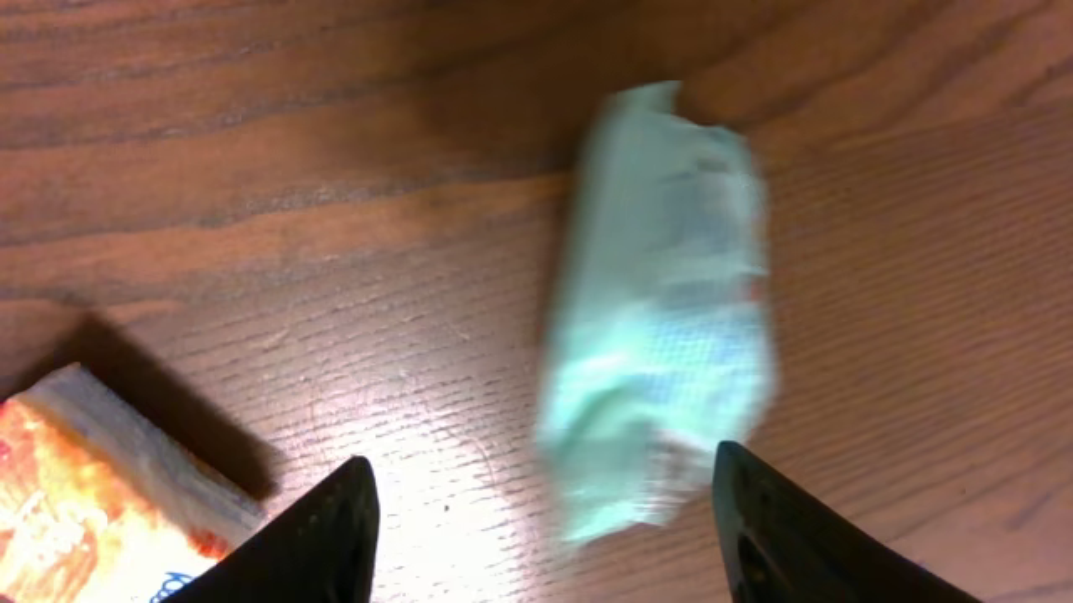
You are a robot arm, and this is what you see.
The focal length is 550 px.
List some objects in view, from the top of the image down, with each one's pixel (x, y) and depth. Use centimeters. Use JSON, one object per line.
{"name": "white plastic packet", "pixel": [659, 355], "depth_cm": 18.9}
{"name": "orange and white packet", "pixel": [98, 503], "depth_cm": 13.7}

